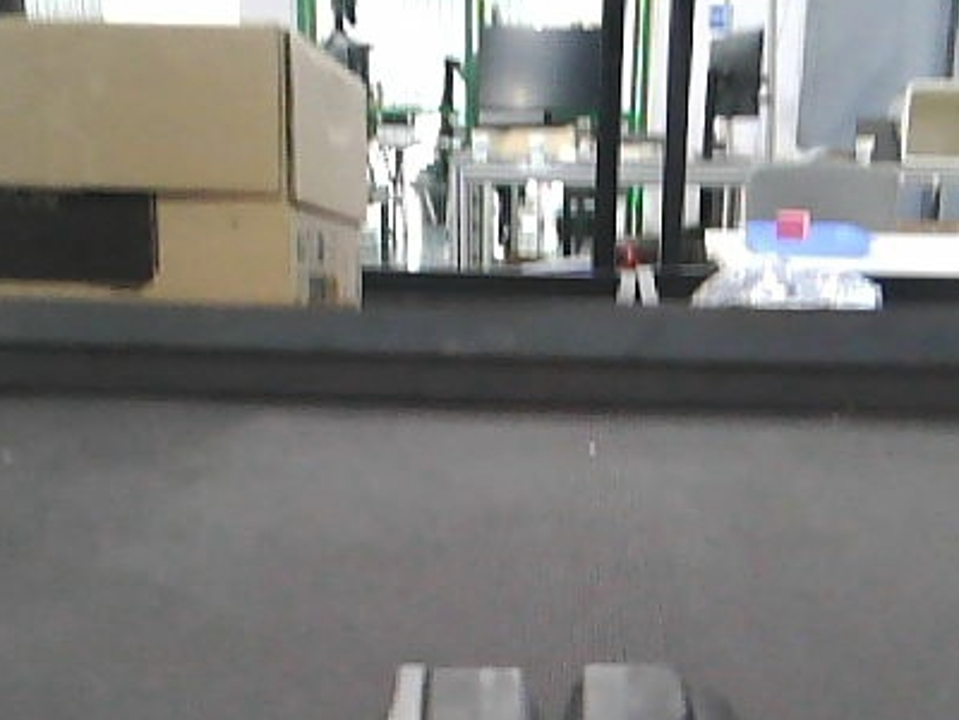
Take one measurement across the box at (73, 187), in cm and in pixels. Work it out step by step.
True span ≈ 20.7 cm
Edge pixels: (70, 294), (79, 26)
Span in pixels = √((79 − 70)² + (294 − 26)²) = 268 px
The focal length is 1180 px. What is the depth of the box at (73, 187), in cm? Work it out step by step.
Distance = focal length × true span / span in pixels = 1180 × 20.7 / 268 = 91.1 cm
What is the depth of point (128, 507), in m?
0.71
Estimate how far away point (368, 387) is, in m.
0.94
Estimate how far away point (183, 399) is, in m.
0.94
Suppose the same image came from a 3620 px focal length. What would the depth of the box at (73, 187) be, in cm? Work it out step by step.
Distance = focal length × true span / span in pixels = 3620 × 20.7 / 268 = 279.6 cm
